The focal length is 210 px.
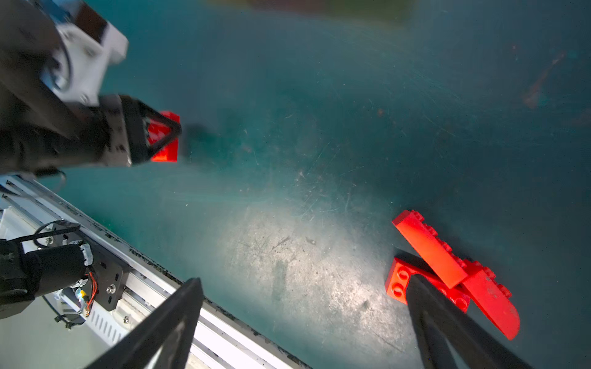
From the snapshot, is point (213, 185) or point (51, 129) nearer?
point (51, 129)

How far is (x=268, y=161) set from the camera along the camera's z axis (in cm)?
27.3

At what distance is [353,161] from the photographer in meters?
0.243

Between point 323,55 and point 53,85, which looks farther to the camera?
point 323,55

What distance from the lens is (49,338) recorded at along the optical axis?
36.1 cm

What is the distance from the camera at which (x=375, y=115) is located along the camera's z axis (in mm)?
240

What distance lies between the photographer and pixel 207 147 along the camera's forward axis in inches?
11.88

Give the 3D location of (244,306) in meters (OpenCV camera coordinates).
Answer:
(-0.066, 0.162, 0.266)

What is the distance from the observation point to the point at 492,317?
168mm

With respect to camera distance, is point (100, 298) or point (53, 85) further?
point (100, 298)

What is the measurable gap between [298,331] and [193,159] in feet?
0.839

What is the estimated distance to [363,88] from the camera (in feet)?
0.810

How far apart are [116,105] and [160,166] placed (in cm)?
14.8

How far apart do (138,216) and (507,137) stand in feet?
1.589

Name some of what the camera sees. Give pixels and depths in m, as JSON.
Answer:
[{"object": "mat", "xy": [319, 128], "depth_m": 0.258}]

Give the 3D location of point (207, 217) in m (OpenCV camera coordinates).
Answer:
(-0.125, 0.060, 0.293)

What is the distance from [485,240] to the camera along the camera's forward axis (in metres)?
0.202

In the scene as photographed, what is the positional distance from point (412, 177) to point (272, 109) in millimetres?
185
